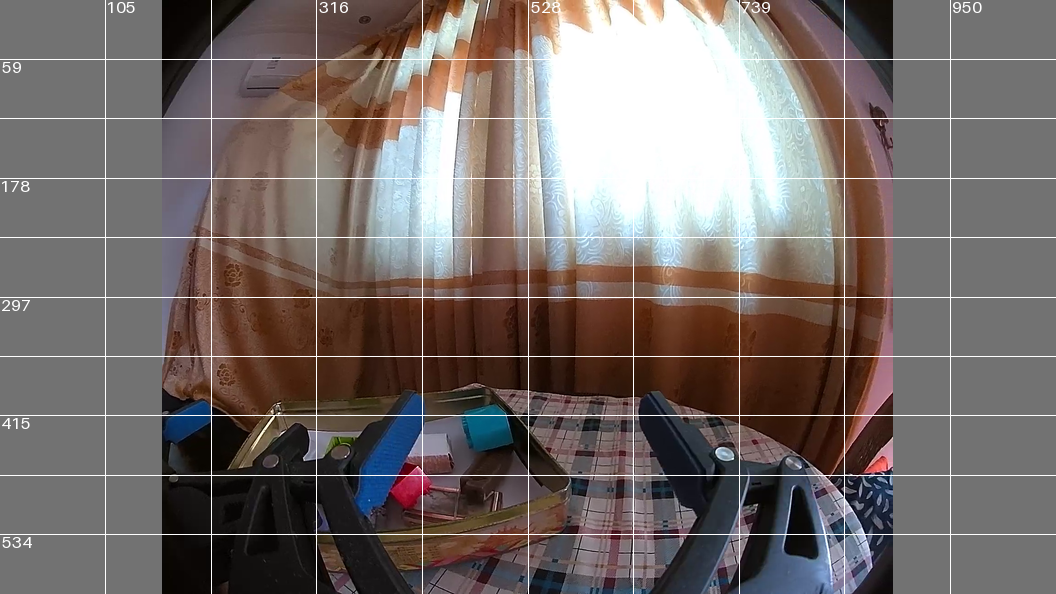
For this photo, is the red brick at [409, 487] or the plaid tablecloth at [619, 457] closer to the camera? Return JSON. {"answer": "red brick"}
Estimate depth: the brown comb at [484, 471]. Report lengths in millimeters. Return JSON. {"answer_mm": 199}
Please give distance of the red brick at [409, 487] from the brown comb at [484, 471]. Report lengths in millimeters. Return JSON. {"answer_mm": 63}
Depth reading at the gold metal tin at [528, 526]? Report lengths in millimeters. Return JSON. {"answer_mm": 154}
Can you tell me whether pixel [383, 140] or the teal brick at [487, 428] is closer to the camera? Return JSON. {"answer": "teal brick at [487, 428]"}
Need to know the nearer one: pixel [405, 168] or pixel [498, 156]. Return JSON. {"answer": "pixel [498, 156]"}
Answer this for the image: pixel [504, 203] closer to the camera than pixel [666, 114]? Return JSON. {"answer": false}
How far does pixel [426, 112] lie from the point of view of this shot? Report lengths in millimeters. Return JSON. {"answer_mm": 798}
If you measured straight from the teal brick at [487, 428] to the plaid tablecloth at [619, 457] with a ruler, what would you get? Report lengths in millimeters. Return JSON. {"answer_mm": 144}
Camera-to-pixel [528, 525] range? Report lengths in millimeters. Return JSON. {"answer_mm": 155}
